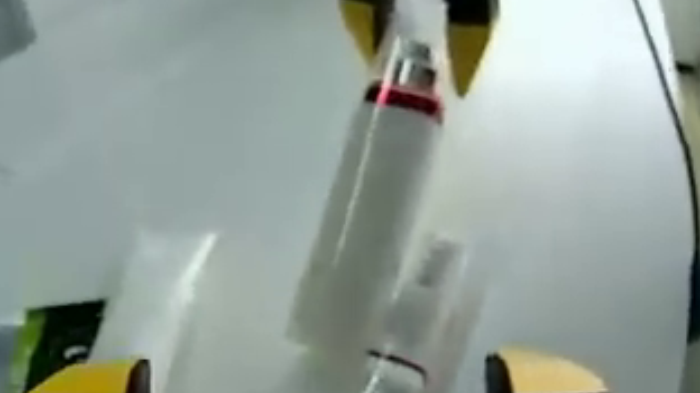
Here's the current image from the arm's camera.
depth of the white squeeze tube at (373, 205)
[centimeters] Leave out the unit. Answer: 19.6
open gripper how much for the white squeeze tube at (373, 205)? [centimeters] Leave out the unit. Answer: 3.9
